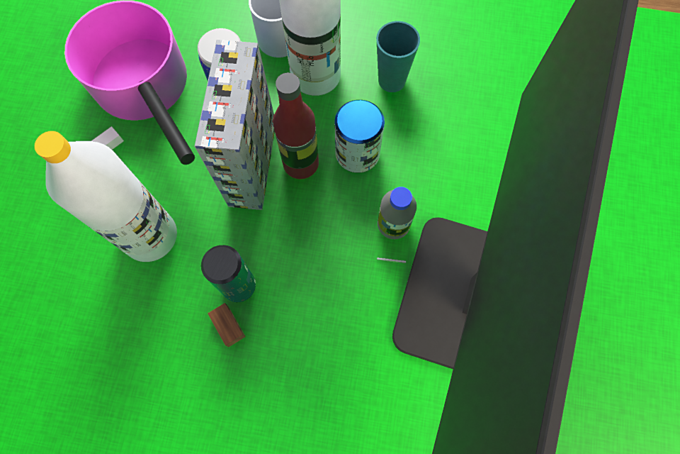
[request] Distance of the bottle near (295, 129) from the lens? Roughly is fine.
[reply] roughly 75 centimetres
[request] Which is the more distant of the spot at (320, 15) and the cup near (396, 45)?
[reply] the cup near (396, 45)
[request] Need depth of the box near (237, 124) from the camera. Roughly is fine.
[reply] roughly 69 centimetres
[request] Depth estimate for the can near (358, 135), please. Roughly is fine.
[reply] roughly 80 centimetres
